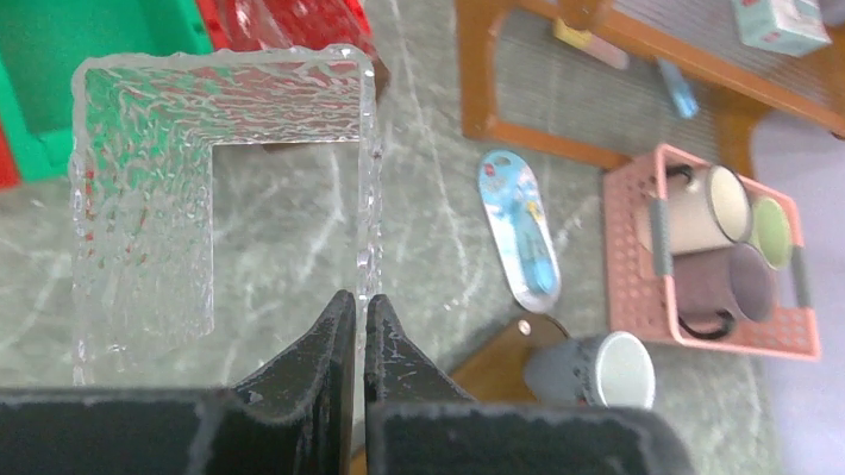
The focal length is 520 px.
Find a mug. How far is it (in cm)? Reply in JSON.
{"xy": [725, 279], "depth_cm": 54.5}
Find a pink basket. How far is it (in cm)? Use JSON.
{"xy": [640, 280], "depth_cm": 52.8}
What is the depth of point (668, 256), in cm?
49.8
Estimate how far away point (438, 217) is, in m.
0.48
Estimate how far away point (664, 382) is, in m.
0.59
